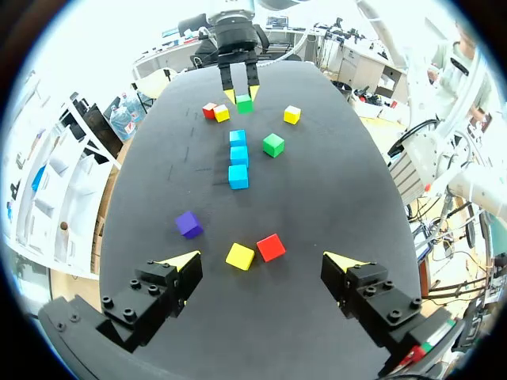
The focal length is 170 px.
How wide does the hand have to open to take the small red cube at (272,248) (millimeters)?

32

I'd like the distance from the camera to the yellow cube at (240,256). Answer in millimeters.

212

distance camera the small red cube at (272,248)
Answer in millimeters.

217

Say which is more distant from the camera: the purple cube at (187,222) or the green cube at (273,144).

green cube

